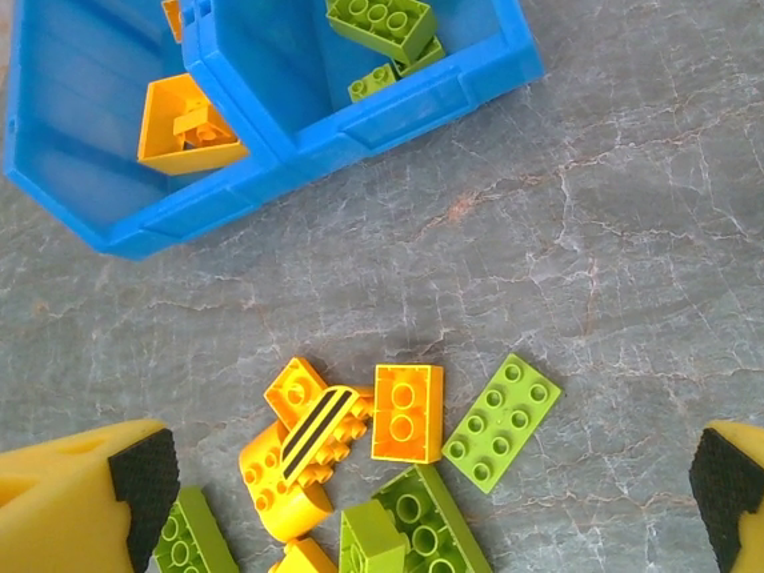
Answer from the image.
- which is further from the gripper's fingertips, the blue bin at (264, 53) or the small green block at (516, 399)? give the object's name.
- The blue bin.
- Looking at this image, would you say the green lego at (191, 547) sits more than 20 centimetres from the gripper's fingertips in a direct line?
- Yep.
